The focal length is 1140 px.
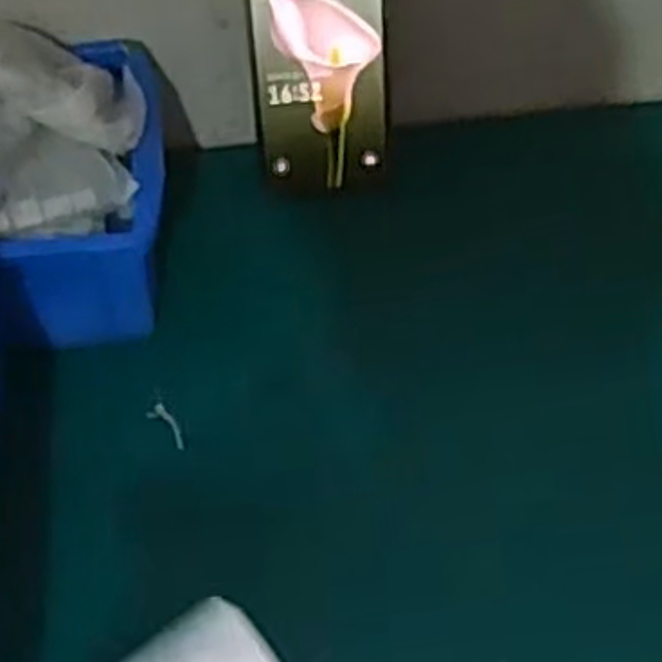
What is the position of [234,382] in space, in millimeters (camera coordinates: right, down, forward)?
(-49, 26, 571)

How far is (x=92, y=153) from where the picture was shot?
570mm

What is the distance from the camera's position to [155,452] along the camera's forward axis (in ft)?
1.766

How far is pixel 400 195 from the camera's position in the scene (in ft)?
2.192

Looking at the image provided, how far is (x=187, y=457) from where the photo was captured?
0.540m

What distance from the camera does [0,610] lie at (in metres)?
0.469

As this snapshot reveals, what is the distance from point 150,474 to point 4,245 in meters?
0.126

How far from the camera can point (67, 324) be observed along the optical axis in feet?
1.879

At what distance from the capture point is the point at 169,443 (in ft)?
1.780

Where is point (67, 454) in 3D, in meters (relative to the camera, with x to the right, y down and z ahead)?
(-0.123, 0.058, 0.528)

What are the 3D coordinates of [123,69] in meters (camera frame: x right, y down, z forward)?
(-0.114, -0.142, 0.632)

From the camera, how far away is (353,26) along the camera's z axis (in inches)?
24.57

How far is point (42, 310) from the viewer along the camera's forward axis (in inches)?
22.34

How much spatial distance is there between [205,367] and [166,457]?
0.056m

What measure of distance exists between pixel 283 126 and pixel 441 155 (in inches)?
4.14
